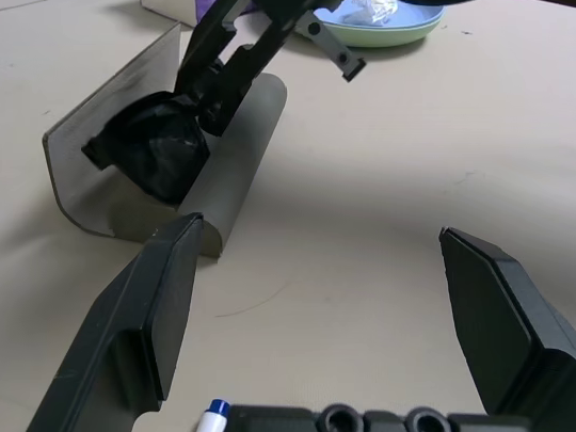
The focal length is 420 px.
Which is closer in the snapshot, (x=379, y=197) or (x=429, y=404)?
(x=429, y=404)

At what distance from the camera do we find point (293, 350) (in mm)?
182

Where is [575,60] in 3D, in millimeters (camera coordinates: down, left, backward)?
(-159, -293, -428)

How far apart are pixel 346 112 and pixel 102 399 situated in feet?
0.938

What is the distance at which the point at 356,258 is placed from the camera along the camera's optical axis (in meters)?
0.219

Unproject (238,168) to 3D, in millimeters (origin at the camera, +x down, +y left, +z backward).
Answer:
(-26, 27, -231)

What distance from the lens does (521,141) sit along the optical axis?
31.1cm

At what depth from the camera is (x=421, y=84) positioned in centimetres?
36.7

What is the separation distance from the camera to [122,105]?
9.70 inches

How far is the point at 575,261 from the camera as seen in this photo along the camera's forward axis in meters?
0.228

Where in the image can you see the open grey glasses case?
(238, 159)

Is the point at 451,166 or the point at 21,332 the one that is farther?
the point at 451,166

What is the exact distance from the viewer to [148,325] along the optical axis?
79 millimetres

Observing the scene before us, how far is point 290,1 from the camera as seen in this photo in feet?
0.688

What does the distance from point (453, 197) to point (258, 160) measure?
121 millimetres

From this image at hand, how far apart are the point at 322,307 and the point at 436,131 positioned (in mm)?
181

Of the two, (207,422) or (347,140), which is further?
(347,140)

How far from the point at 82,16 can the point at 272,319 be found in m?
0.395
